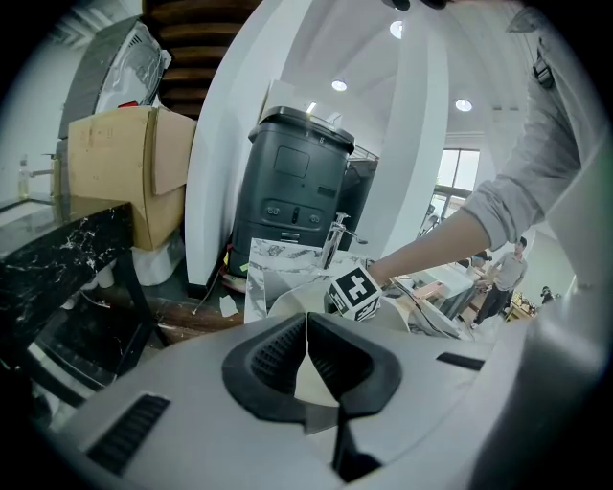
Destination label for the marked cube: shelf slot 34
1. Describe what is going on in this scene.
A wide-angle view looks over a gripper with dark, ridged fingers in a bright room with white pillars and ceiling lights. A person's arm in a light sleeve reaches in beside a cube with black-and-white markings. Behind it are a large dark bin, a cardboard box, a black marbled table and, farther back, someone standing on the right.
2. I need to know which is nearer the camera, the point near 290,299 or point 374,131.
The point near 290,299.
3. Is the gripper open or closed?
Nearly closed
4. Quick check: how far is the dark bin near 293,190 from point 401,179?
0.525 meters.
5. distance camera the dark bin near 293,190
0.708 meters.
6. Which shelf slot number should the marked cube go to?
Slot 34
